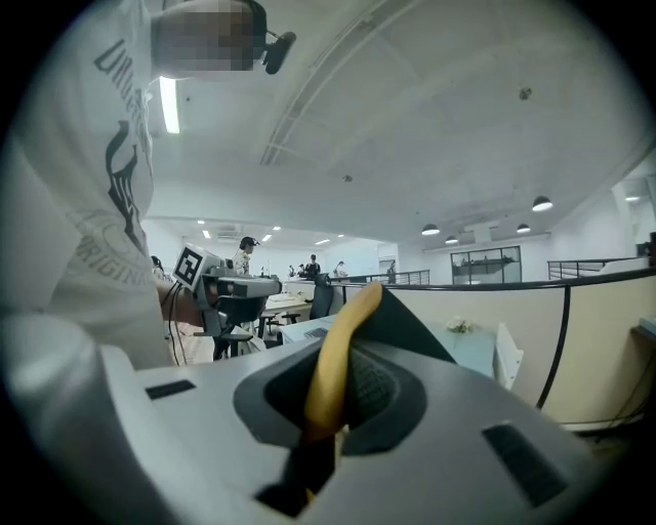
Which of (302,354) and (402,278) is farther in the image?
(402,278)

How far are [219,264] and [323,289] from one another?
1.556 metres

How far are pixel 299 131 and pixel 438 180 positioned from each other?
3.606 metres

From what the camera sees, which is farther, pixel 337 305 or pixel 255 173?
pixel 255 173

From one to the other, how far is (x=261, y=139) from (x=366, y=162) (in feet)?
7.162

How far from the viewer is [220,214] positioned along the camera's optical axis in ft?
7.672

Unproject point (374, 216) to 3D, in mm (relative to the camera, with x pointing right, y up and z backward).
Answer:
(1217, 1292, -4493)

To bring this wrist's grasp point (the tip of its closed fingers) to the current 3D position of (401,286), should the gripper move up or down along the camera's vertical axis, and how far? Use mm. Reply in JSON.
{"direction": "down", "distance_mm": 174}

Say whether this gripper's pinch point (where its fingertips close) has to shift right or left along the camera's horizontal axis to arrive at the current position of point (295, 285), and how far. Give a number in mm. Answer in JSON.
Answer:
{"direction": "left", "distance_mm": 668}

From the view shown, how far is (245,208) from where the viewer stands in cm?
260.6

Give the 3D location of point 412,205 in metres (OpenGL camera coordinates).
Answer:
(2.587, 1.786, -4.633)

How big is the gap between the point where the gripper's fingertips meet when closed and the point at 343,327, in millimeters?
20

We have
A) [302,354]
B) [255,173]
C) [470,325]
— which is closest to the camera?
[302,354]

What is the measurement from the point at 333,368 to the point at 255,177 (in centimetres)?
352.6

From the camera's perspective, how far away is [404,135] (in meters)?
2.285

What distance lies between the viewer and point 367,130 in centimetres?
226.0

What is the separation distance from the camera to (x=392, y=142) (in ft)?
8.089

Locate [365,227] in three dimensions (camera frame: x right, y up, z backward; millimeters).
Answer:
(903, 944, -4386)

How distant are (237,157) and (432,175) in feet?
14.753

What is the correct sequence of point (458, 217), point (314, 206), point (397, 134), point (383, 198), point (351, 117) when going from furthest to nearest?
point (458, 217)
point (383, 198)
point (314, 206)
point (397, 134)
point (351, 117)

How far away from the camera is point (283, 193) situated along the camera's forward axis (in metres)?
3.039

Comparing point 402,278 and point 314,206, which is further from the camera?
point 402,278

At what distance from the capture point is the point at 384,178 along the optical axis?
3575 mm

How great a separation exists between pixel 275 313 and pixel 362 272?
16.013 ft

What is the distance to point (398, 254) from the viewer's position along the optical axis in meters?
5.809

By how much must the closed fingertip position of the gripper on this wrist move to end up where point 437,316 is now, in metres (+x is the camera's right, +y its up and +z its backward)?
(0.731, -0.349, -0.825)

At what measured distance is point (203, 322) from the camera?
0.214 m
